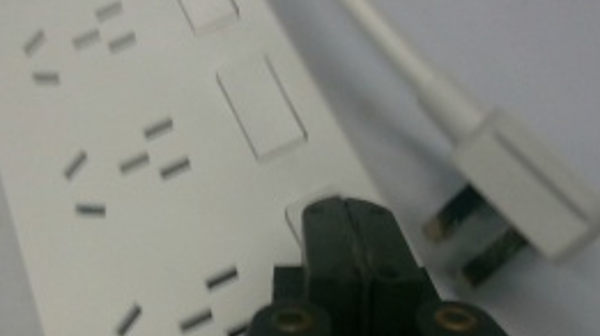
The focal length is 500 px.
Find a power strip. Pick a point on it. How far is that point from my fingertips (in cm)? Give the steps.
Where the fingertips would meet: at (337, 249), depth: about 11.2 cm
Power strip: at (168, 136), depth: about 12.9 cm
Ahead = object depth - fingertip depth = 12.9 - 11.2 = 1.7 cm
Right of the fingertips: about -4.2 cm
Down from the fingertips: about -2.8 cm
Distance = sqrt(ahead^2 + right^2 + down^2) = sqrt(1.7^2 + (-4.2)^2 + (-2.8)^2) = 5.3 cm
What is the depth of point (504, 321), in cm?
12.9
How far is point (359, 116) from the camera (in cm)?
15.3
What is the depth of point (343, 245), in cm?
8.5
